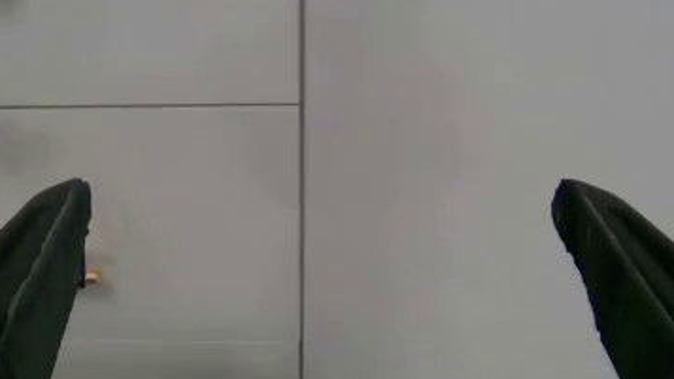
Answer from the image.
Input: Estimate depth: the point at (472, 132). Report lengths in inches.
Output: 13.2 inches.
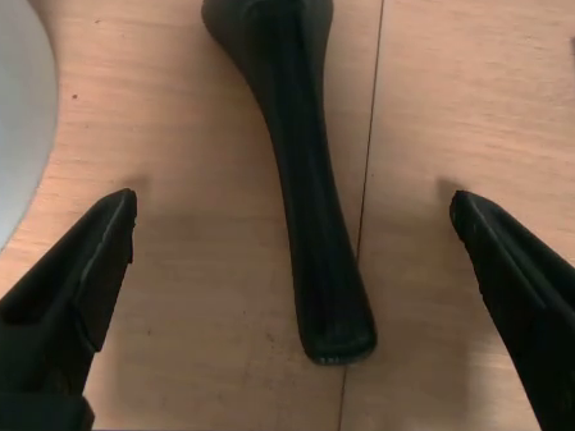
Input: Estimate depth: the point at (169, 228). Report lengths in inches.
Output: 6.3 inches.
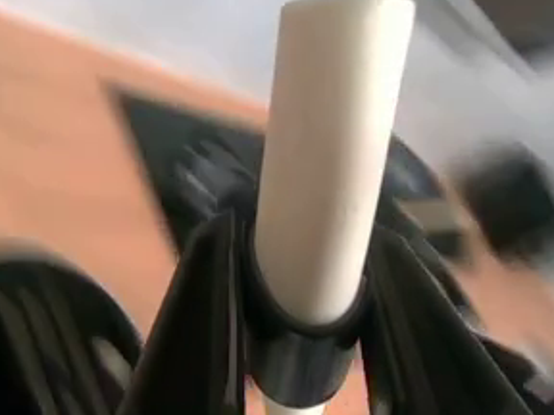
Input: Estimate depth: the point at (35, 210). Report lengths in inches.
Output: 23.2 inches.
